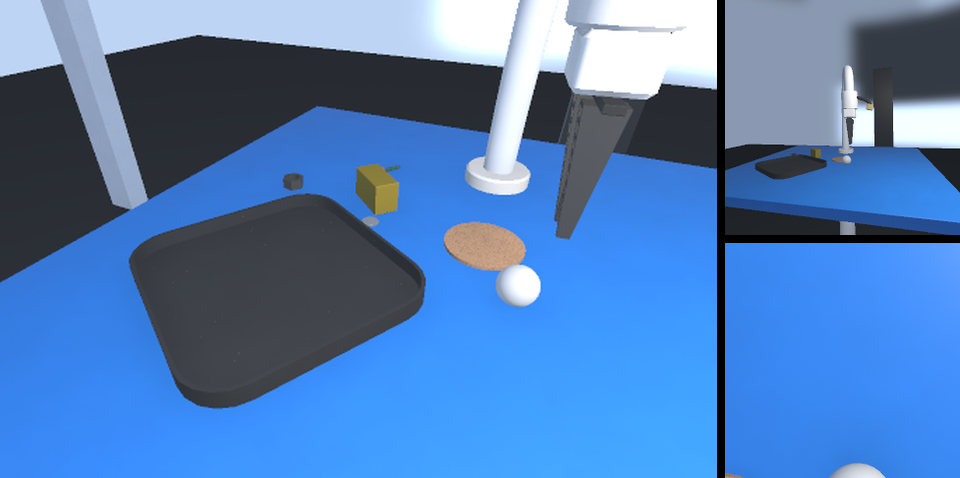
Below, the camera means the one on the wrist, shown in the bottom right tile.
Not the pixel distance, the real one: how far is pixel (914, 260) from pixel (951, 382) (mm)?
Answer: about 70 millimeters
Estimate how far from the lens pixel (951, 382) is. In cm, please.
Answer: about 23.3 centimeters
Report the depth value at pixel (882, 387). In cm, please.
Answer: about 23.6 centimeters
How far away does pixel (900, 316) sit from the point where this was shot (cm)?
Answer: about 23.1 centimeters
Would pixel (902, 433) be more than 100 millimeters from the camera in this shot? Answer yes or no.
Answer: yes
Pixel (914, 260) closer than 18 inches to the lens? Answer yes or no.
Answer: yes
